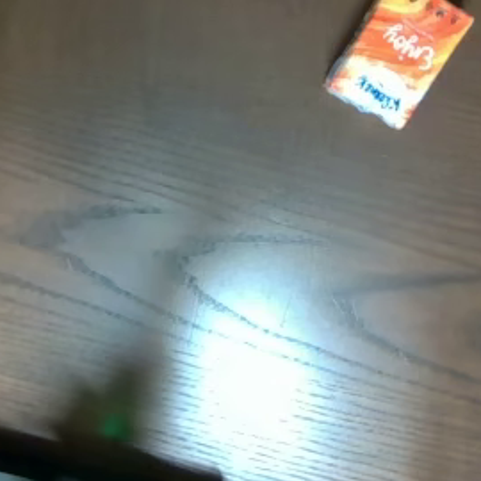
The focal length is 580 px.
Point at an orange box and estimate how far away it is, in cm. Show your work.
Pixel: (387, 68)
Edge pixels: (362, 30), (436, 76)
Span in the image = sqrt((436 - 362)^2 + (76 - 30)^2) = 87 px
Real span: about 4.8 cm
Distance = focal length * real span / span in the image = 580 * 4.8 / 87 = 32.0 cm
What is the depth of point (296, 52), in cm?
35.8
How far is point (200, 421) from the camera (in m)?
0.411
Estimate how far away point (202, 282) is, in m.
0.391
